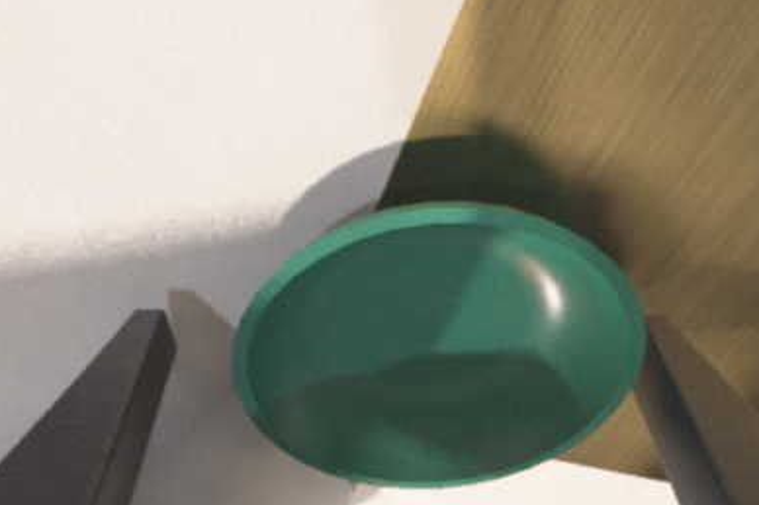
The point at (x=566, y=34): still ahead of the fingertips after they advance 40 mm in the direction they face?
No.
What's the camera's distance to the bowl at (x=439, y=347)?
128 mm.
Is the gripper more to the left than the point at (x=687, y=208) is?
Yes.
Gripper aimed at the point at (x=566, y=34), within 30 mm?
No.
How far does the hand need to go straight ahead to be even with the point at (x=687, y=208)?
12 mm.
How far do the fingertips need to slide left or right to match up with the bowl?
9 mm right.
